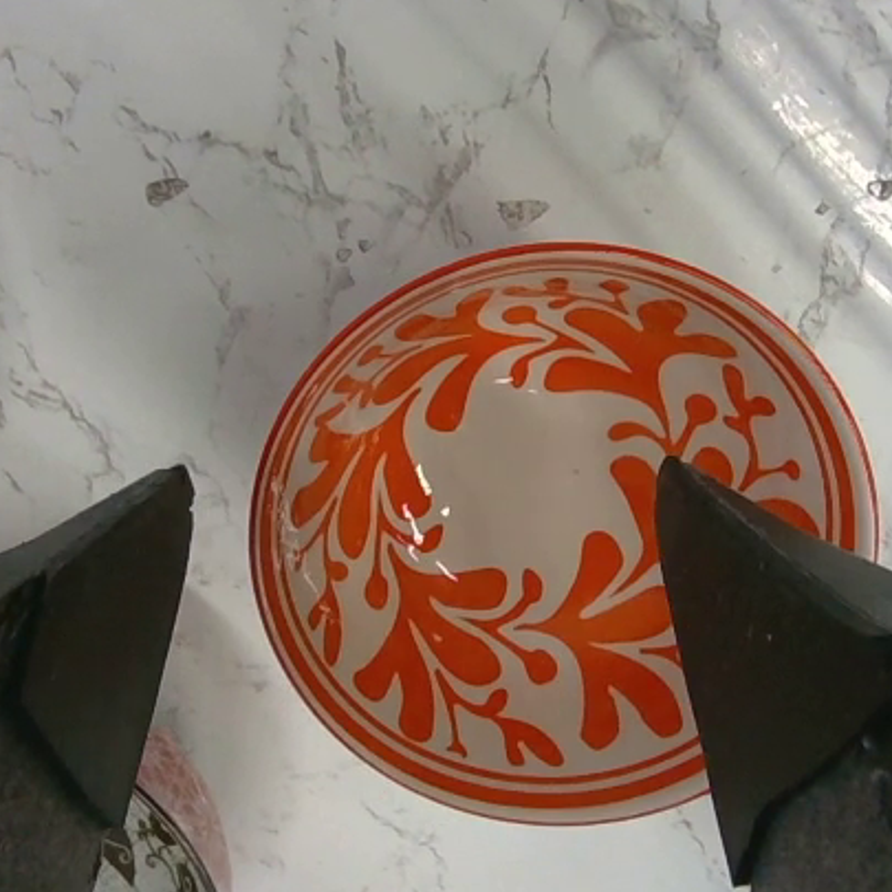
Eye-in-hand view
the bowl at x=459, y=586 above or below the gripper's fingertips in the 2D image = Below.
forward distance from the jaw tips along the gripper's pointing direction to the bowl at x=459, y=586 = 1 centimetre.
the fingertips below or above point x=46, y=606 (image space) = Above.
